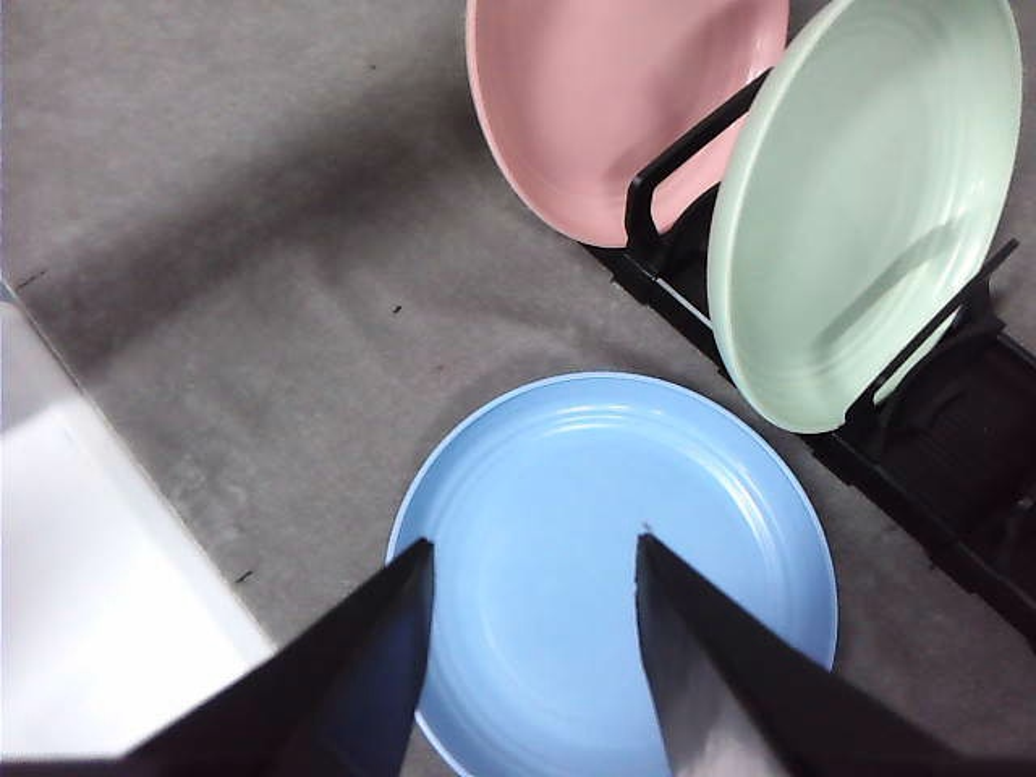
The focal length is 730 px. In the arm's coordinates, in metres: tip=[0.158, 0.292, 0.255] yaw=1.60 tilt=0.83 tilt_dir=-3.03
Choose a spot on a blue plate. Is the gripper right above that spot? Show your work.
Blue plate: pixel (538, 494)
Spot straight below the gripper: (572, 677)
Offset right in the picture ~ -0.016 m
Offset up in the picture ~ 0.083 m
Picture right, in the arm's axes = (cos(yaw), sin(yaw)) = (cos(1.60), sin(1.60)) = (-0.029, 1.000)
Picture up, in the arm's axes = (-sin(yaw), cos(yaw)) = (-1.000, -0.029)
Move = offset right * picture right + offset up * picture up = -0.016 * (-0.029, 1.000) + 0.083 * (-1.000, -0.029) = (-0.083, -0.018) m
Goal = tip + move = (0.158, 0.292) + (-0.083, -0.018) = (0.075, 0.274) m
Distance to move = sqrt((-0.083)**2 + (-0.018)**2) = 0.085 m
Lined up (within 0.02 m)? 0.085 >= 0.02, so no
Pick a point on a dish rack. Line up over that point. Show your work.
Dish rack: pixel (941, 454)
Spot straight below the gripper: (572, 677)
Offset right in the picture ~ 0.182 m
Offset up in the picture ~ 0.104 m
Picture right, in the arm's axes = (cos(yaw), sin(yaw)) = (cos(1.60), sin(1.60)) = (-0.029, 1.000)
Picture up, in the arm's axes = (-sin(yaw), cos(yaw)) = (-1.000, -0.029)
Move = offset right * picture right + offset up * picture up = 0.182 * (-0.029, 1.000) + 0.104 * (-1.000, -0.029) = (-0.109, 0.179) m
Goal = tip + move = (0.158, 0.292) + (-0.109, 0.179) = (0.049, 0.471) m
Distance to move = sqrt((-0.109)**2 + 0.179**2) = 0.210 m
Lined up before the move (within 0.02 m)? 0.210 >= 0.02, so no
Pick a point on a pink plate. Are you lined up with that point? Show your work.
Pink plate: pixel (585, 84)
Spot straight below the gripper: (572, 677)
Offset right in the picture ~ 0.014 m
Offset up in the picture ~ 0.279 m
Picture right, in the arm's axes = (cos(yaw), sin(yaw)) = (cos(1.60), sin(1.60)) = (-0.029, 1.000)
Picture up, in the arm's axes = (-sin(yaw), cos(yaw)) = (-1.000, -0.029)
Move = offset right * picture right + offset up * picture up = 0.014 * (-0.029, 1.000) + 0.279 * (-1.000, -0.029) = (-0.279, 0.006) m
Goal = tip + move = (0.158, 0.292) + (-0.279, 0.006) = (-0.121, 0.298) m
Distance to move = sqrt((-0.279)**2 + 0.006**2) = 0.279 m
Lined up (within 0.02 m)? 0.279 >= 0.02, so no
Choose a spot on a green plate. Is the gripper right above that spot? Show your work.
Green plate: pixel (865, 186)
Spot straight below the gripper: (572, 677)
Offset right in the picture ~ 0.139 m
Offset up in the picture ~ 0.203 m
Picture right, in the arm's axes = (cos(yaw), sin(yaw)) = (cos(1.60), sin(1.60)) = (-0.029, 1.000)
Picture up, in the arm's axes = (-sin(yaw), cos(yaw)) = (-1.000, -0.029)
Move = offset right * picture right + offset up * picture up = 0.139 * (-0.029, 1.000) + 0.203 * (-1.000, -0.029) = (-0.207, 0.133) m
Goal = tip + move = (0.158, 0.292) + (-0.207, 0.133) = (-0.049, 0.425) m
Distance to move = sqrt((-0.207)**2 + 0.133**2) = 0.246 m
Lined up (within 0.02 m)? 0.246 >= 0.02, so no
